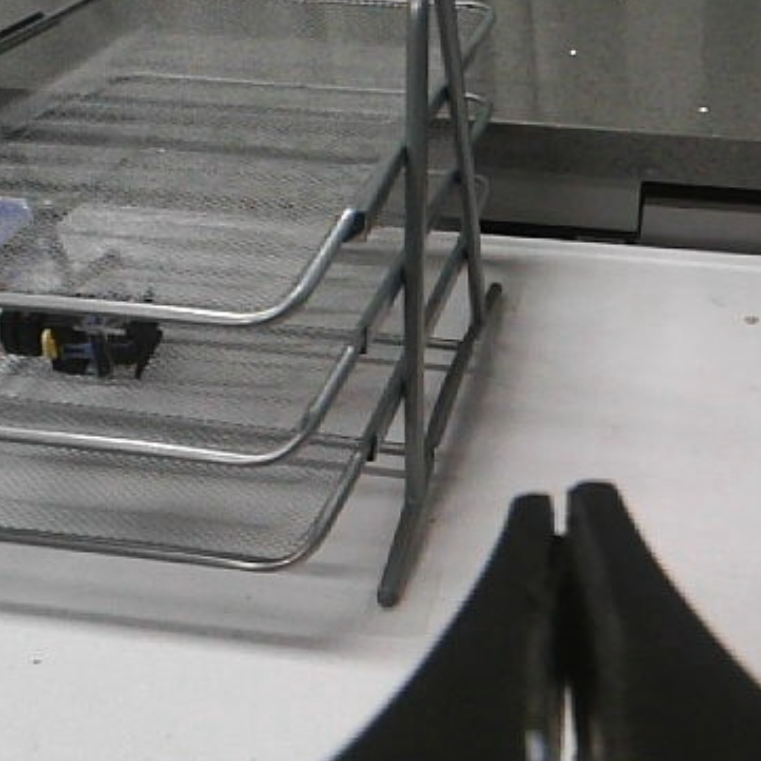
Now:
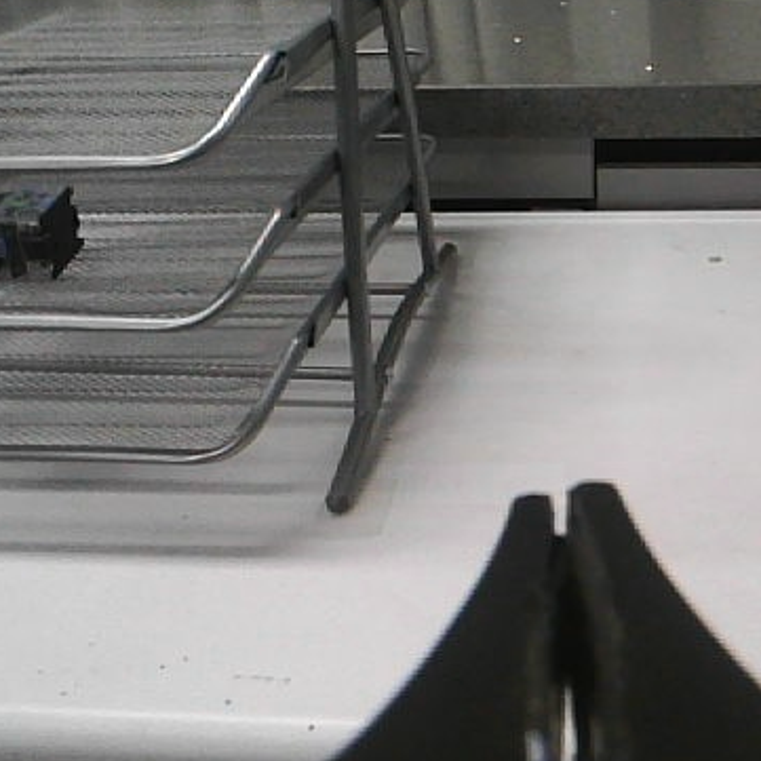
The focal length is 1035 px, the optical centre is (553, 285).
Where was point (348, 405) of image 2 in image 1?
[397, 477]
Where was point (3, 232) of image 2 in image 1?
[92, 339]
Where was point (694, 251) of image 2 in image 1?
[732, 309]
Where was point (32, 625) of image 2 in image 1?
[116, 708]
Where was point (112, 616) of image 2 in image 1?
[186, 706]
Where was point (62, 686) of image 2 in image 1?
out of view
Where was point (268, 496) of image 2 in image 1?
[324, 579]
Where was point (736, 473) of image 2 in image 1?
[756, 589]
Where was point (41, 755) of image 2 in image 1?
out of view
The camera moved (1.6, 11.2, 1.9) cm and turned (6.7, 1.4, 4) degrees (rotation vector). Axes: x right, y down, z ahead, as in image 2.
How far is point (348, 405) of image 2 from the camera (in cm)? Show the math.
Same point in image 1: (397, 477)
Lens distortion: small
Corrected for the turn = (397, 477) rotated by (-6.7, -1.4, -4) degrees = (385, 618)
Disparity in y = 618 − 405 = 213 px
Pixels from centre = 618 − 285 = 333 px
Depth = (focal length × move down − pixels from centre × move ahead) / disparity = (1035 × 11.2 − 333 × 1.9) / 213 = (11592 − 632.7) / 213 = 10959.3 / 213 = 51.5 cm
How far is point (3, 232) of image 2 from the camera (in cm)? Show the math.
Same point in image 1: (92, 339)
Lens distortion: small
Corrected for the turn = (92, 339) rotated by (-6.7, -1.4, -4) degrees = (63, 497)
Disparity in y = 497 − 232 = 265 px
Pixels from centre = 497 − 285 = 212 px
Depth = (focal length × move down − pixels from centre × move ahead) / disparity = (1035 × 11.2 − 212 × 1.9) / 265 = (11592 − 402.8) / 265 = 11189.2 / 265 = 42.2 cm
